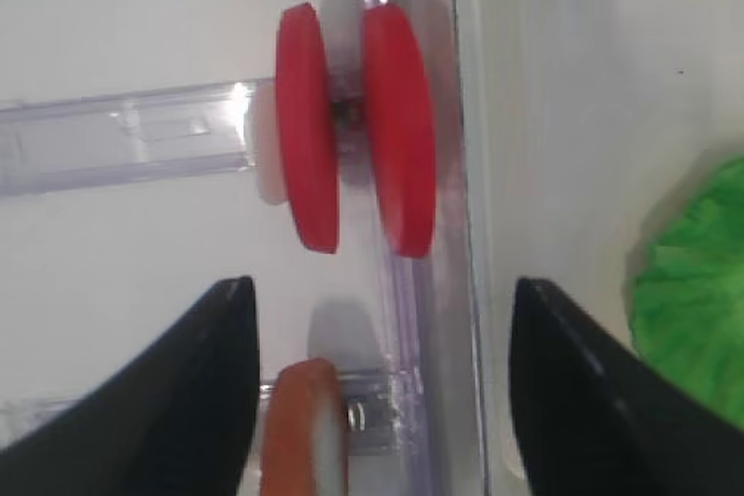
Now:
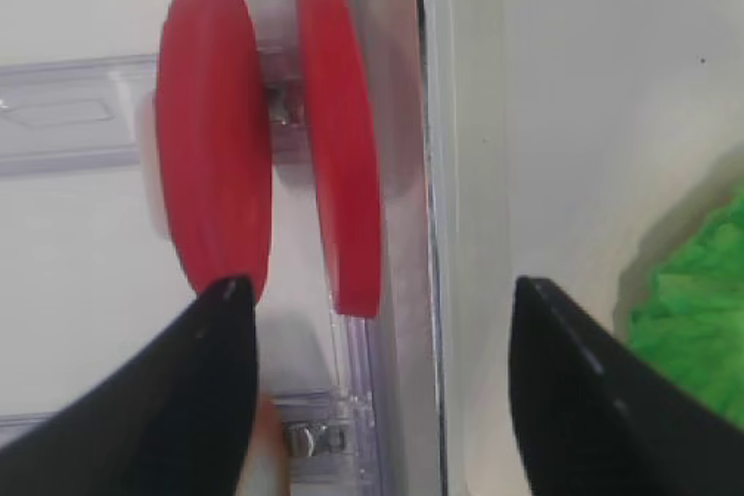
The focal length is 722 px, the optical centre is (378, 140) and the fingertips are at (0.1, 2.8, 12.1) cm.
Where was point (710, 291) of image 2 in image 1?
[700, 260]
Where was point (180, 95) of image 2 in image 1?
[293, 91]
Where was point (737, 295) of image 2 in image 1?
[723, 263]
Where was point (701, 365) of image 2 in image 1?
[698, 327]
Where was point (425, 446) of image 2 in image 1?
[465, 418]
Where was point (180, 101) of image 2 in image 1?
[293, 96]
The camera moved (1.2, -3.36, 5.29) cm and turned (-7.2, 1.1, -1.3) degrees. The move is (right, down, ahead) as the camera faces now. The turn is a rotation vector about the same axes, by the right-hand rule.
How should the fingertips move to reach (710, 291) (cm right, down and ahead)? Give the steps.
Match in image 1: (700, 260)
Lens distortion: small
Without the rotation = (700, 260) rotated by (7.2, -1.1, 1.3) degrees = (678, 175)
Shift in y = 175 − 291 = -116 px
Pixels from centre = 175 − 140 = 35 px
Depth = (focal length × move down − pixels from centre × move ahead) / shift = (722 × (-3.36) − 35 × 5.29) / (-116) = (-2425.92 − 185.15) / (-116) = -2611.07 / (-116) = 22.5 cm
Right of the camera = (x − centre x) × depth / focal length = (710 − 378) × 22.5 / 722 = 10.3 cm
Down from the camera = (y − centre y) × depth / focal length = (291 − 140) × 22.5 / 722 = 4.7 cm
Offset = (right, down, depth) − fingertips = (10.3, 4.7, 22.5) − (0.1, 2.8, 12.1) = (10.2, 1.9, 10.4) cm
If I closed now, would that point be between the fingertips? no
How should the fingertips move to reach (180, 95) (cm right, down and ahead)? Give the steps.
Match in image 1: (293, 91)
Lens distortion: small
Without the rotation = (293, 91) rotated by (7.2, -1.1, 1.3) degrees = (280, -4)
Shift in x = 280 − 180 = 100 px
Pixels from centre = 280 − 378 = -98 px
Depth = (focal length × move right − pixels from centre × move ahead) / shift = (722 × 1.2 − (-98) × 5.29) / 100 = (866.4 − (-518.42)) / 100 = 1384.82 / 100 = 13.8 cm
Right of the camera = (x − centre x) × depth / focal length = (180 − 378) × 13.8 / 722 = -3.8 cm
Down from the camera = (y − centre y) × depth / focal length = (95 − 140) × 13.8 / 722 = -0.9 cm
Offset = (right, down, depth) − fingertips = (-3.8, -0.9, 13.8) − (0.1, 2.8, 12.1) = (-3.9, -3.7, 1.7) cm
If I closed now, would that point be between the fingertips? no
